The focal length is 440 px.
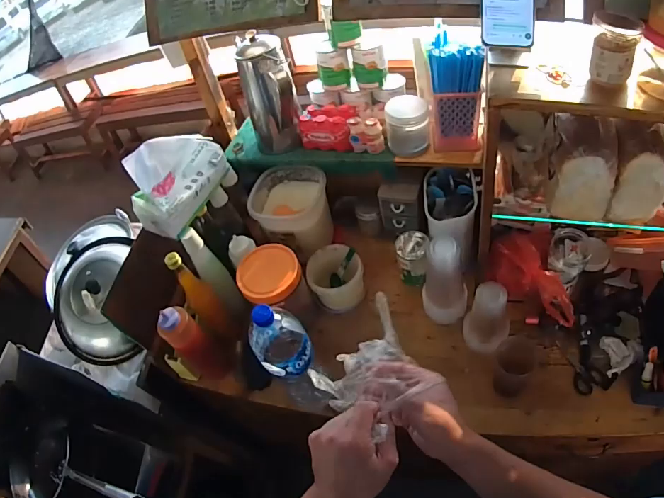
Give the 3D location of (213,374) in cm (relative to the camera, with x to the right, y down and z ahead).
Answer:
(-26.9, 27.7, 92.0)

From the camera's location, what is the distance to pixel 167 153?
748mm

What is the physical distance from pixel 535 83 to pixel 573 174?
15.7 centimetres

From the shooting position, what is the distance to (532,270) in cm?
75.0

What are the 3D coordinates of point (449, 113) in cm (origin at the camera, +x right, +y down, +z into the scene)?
(22.8, -26.9, 81.0)

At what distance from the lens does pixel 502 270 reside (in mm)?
817

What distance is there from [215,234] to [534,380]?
0.699 m

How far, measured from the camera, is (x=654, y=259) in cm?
66.0

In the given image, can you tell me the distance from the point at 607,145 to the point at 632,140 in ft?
0.214

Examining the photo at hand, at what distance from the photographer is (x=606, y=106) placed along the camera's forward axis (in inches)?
18.54

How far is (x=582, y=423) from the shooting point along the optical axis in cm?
66.2

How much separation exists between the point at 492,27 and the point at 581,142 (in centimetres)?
21.5

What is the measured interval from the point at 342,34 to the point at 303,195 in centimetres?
38.6

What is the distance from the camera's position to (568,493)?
0.363m

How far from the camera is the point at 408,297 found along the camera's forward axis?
0.934 meters

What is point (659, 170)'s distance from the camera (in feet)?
1.706

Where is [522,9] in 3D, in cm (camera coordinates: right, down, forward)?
(25.5, -33.6, 50.0)
